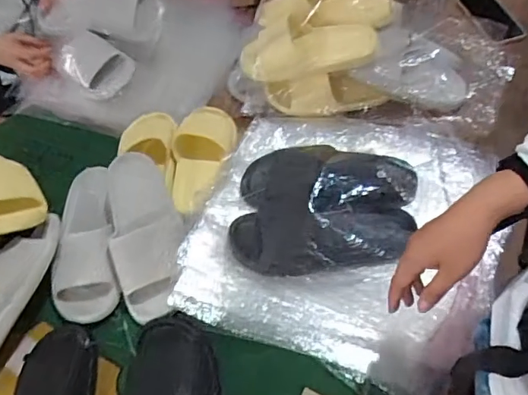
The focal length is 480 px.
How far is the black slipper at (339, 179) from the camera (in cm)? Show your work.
Opposite edges: (241, 179), (417, 179)
Physical size parallel to the image plane ≈ 26.8 cm
Apparent size = 417 − 241 = 176 px
Distance = focal length × physical size ÷ apparent size = 480 × 26.8 ÷ 176 = 73.1 cm
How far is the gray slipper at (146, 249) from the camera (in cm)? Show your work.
Opposite edges: (139, 153), (143, 324)
Physical size parallel to the image plane ≈ 25.8 cm
Apparent size = √((143 − 139)² + (324 − 153)²) = 171 px
Distance = focal length × physical size ÷ apparent size = 480 × 25.8 ÷ 171 = 72.4 cm
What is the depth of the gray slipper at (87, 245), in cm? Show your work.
Opposite edges: (79, 173), (95, 323)
Physical size parallel to the image plane ≈ 23.3 cm
Apparent size = √((95 − 79)² + (323 − 173)²) = 151 px
Distance = focal length × physical size ÷ apparent size = 480 × 23.3 ÷ 151 = 74.1 cm
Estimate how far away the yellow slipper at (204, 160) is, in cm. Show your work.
Opposite edges: (227, 112), (176, 207)
Physical size parallel to the image plane ≈ 18.8 cm
Apparent size = √((227 − 176)² + (207 − 112)²) = 108 px
Distance = focal length × physical size ÷ apparent size = 480 × 18.8 ÷ 108 = 83.6 cm
